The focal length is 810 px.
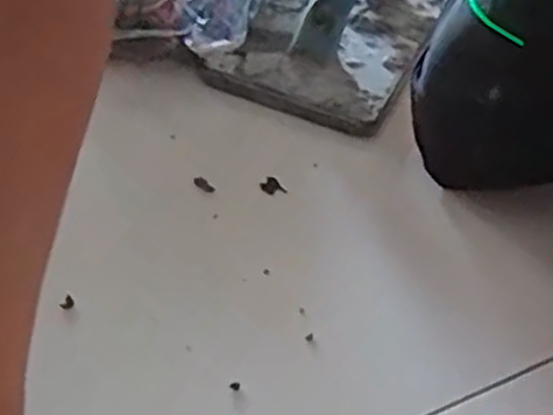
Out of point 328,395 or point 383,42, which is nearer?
point 328,395

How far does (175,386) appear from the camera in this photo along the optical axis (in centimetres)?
41.3

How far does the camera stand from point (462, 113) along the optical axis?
1.644 feet

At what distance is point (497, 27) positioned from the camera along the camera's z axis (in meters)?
0.490

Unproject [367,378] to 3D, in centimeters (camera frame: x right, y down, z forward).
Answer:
(4.7, 9.0, 43.7)

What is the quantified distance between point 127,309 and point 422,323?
170 mm

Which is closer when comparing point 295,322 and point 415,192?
point 295,322

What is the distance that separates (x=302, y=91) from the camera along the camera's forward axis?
0.602 m

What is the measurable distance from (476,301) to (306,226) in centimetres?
11.2

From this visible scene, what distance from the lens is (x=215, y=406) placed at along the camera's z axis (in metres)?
0.410

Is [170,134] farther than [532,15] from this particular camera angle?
Yes

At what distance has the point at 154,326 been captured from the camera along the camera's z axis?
1.426 ft

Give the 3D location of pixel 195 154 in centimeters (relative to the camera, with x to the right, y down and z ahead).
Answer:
(-5.6, -3.6, 55.0)

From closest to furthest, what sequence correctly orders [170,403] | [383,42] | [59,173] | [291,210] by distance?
[59,173] → [170,403] → [291,210] → [383,42]

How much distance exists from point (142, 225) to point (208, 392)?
0.120 metres

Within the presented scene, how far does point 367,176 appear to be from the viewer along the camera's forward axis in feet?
1.870

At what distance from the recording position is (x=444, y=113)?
0.510 meters

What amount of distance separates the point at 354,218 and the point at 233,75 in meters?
0.151

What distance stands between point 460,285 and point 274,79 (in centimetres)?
20.6

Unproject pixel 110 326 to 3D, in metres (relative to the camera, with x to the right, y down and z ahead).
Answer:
(-0.087, 0.063, 0.424)

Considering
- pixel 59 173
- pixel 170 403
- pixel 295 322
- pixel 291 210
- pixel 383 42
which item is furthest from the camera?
pixel 383 42

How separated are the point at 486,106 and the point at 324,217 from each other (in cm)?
12.1

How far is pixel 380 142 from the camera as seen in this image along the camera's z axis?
0.607 m
